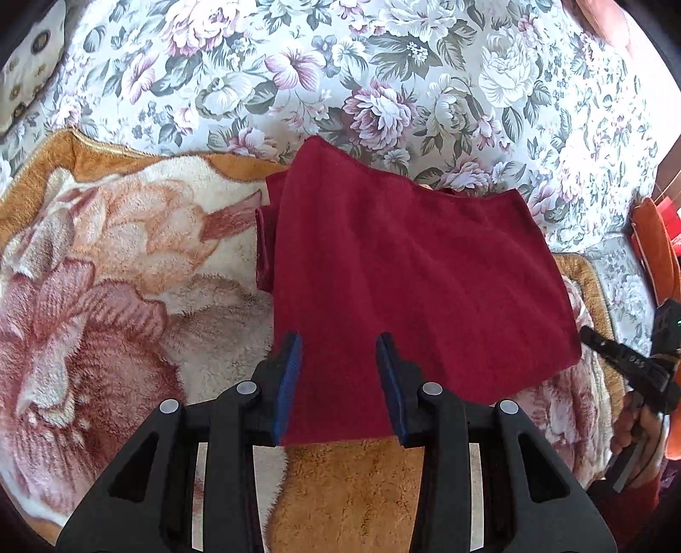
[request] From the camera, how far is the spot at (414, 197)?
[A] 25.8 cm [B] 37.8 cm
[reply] [A] 25.8 cm
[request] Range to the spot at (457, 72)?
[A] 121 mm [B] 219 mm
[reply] [B] 219 mm
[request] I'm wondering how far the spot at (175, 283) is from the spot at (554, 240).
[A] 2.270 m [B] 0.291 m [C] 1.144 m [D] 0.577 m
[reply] [D] 0.577 m
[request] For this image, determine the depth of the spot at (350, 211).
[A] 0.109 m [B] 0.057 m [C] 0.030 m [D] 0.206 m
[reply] [D] 0.206 m
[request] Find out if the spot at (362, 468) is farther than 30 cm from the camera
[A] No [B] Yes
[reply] [A] No
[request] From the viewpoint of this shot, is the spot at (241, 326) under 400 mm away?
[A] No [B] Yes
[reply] [B] Yes
